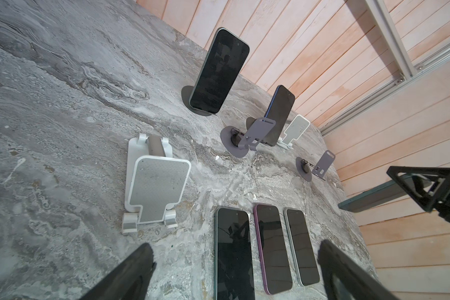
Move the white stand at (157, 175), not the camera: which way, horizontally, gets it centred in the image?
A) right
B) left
A
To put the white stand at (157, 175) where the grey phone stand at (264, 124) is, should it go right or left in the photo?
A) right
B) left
A
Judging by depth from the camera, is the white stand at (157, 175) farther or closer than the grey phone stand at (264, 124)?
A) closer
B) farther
A
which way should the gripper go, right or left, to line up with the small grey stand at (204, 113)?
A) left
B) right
A
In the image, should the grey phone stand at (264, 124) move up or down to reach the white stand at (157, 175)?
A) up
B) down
B
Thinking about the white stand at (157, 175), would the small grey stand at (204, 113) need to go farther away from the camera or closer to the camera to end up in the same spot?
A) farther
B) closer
B
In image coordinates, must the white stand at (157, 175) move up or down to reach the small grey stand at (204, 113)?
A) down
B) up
B
